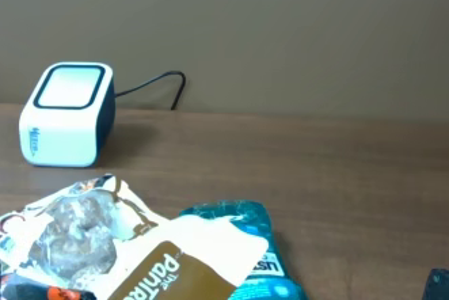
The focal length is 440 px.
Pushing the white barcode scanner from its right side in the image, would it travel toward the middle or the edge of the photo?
the edge
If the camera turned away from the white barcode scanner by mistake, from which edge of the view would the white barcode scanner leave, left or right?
left
